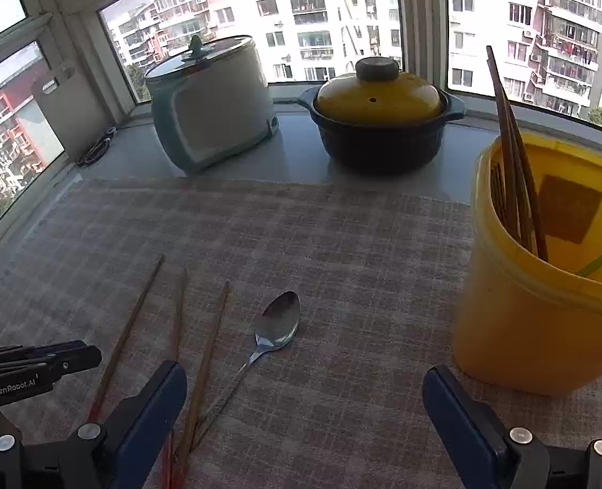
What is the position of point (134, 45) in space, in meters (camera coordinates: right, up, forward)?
(-0.373, 0.460, 0.581)

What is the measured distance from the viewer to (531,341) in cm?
13.3

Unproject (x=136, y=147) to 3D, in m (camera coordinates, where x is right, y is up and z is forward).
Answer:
(-0.327, 0.200, 0.584)

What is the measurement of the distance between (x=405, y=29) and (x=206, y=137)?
0.325 m

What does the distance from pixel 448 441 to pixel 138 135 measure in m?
0.741

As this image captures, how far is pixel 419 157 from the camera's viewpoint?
0.342m

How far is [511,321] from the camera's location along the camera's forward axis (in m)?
0.133

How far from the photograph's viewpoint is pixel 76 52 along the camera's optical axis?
536 millimetres

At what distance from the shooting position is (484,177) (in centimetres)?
14.0

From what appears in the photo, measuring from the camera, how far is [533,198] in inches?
6.23

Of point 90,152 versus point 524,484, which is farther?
point 90,152

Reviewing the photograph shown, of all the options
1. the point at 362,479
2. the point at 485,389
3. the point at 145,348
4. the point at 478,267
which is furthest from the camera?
the point at 145,348

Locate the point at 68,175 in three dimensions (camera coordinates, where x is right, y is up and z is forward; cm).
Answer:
(-52.2, 17.0, 60.3)

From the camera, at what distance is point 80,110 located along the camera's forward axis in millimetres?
600

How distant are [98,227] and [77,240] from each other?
4.2cm

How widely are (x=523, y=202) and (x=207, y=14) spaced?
23.85 inches

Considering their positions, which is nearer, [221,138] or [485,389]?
[485,389]

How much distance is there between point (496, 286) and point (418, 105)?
25.0 centimetres

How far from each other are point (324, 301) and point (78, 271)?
0.325 metres

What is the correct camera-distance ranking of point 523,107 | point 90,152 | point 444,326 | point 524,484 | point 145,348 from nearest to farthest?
point 524,484 < point 444,326 < point 145,348 < point 523,107 < point 90,152

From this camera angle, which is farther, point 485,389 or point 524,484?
point 485,389

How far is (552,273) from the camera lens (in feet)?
0.318

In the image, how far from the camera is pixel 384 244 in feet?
0.990
